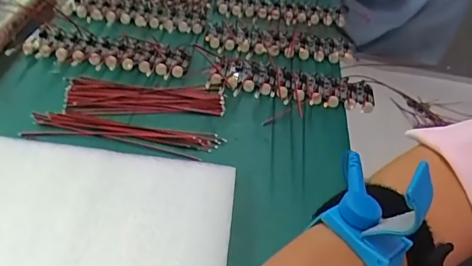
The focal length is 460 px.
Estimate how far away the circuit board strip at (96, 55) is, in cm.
44.4
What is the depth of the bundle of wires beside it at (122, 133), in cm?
36.4
